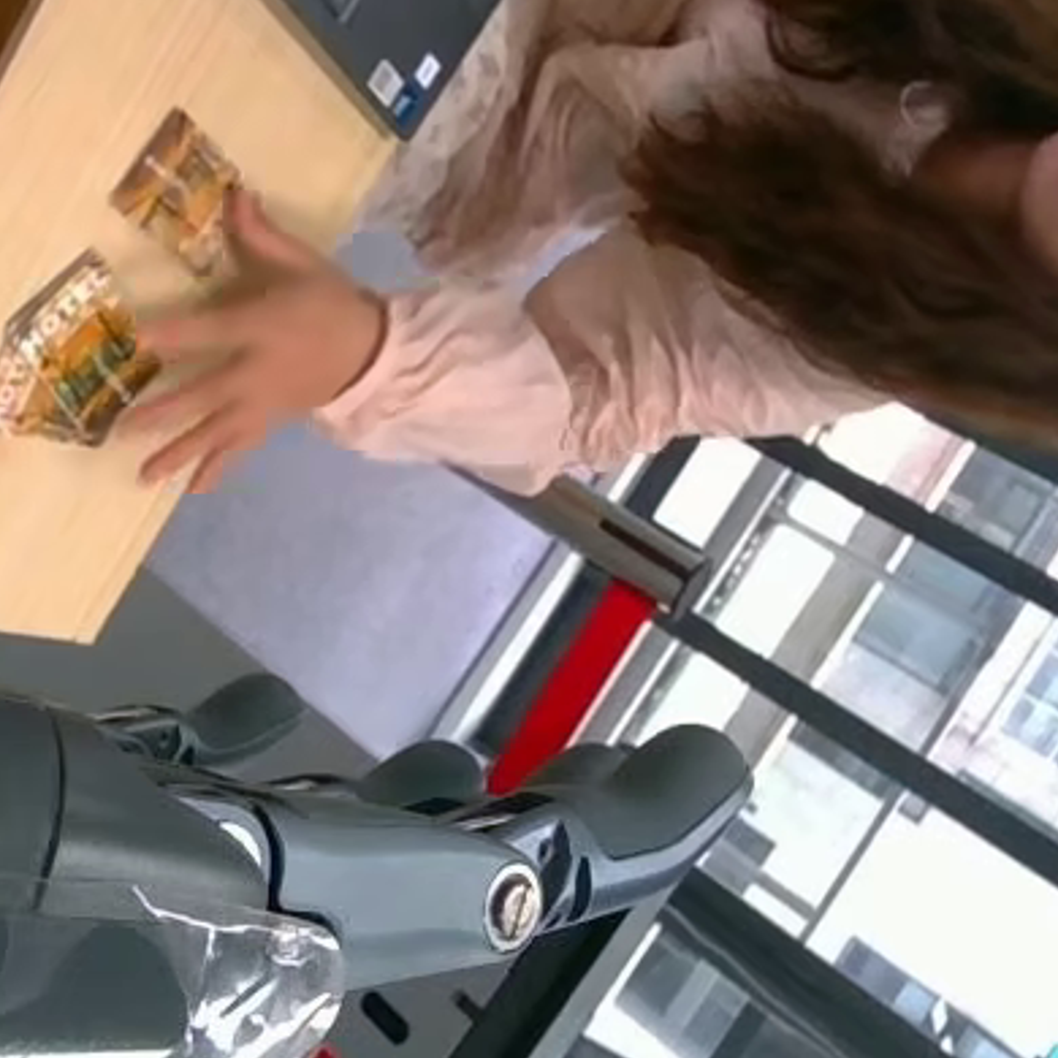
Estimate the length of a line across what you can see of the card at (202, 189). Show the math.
True size ~ 5.0 cm
Edges: (161, 239), (227, 160)
Apparent size = sqrt((227 - 161)**2 + (239 - 160)**2) = 103 px
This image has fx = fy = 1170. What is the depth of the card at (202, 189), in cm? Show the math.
Distance from the camera = focal length * true size / apparent size = 1170 * 5.0 / 103 = 56.8 cm
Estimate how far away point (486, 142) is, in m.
0.745
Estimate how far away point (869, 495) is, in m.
3.158
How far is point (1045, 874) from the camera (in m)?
2.718
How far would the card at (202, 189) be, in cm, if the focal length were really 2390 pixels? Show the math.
Distance from the camera = focal length * true size / apparent size = 2390 * 5.0 / 103 = 116.0 cm
